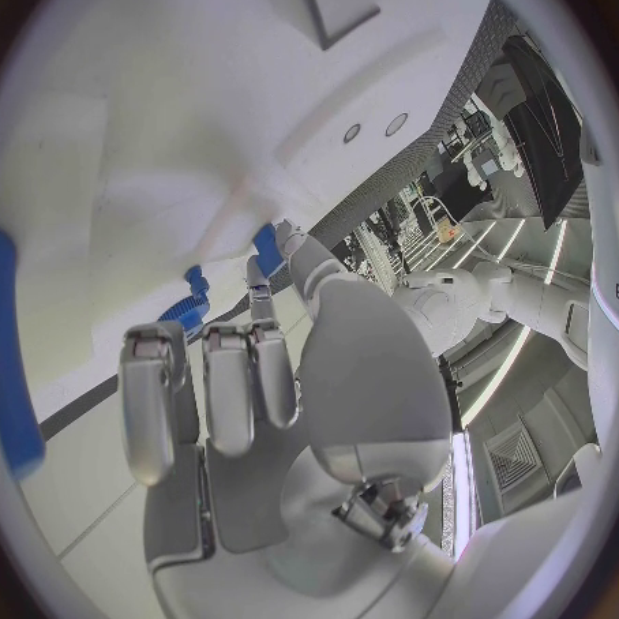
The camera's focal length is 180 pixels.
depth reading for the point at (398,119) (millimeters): 99
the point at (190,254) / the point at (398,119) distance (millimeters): 165
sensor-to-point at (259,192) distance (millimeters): 98
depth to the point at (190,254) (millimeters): 99
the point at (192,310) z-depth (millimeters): 149
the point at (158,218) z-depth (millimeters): 59
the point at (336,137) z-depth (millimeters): 91
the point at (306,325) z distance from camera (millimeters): 1433
